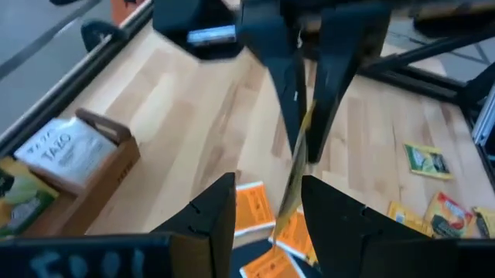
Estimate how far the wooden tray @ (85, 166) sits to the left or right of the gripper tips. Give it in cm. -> Looks like 20.4 cm to the left.
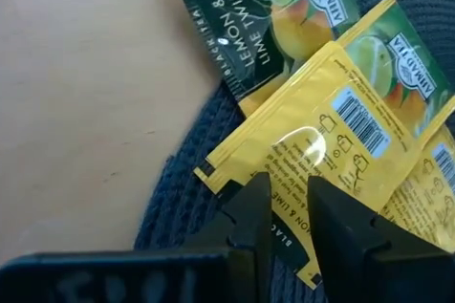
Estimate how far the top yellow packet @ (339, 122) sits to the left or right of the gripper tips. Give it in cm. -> Looks like 1.9 cm to the right.
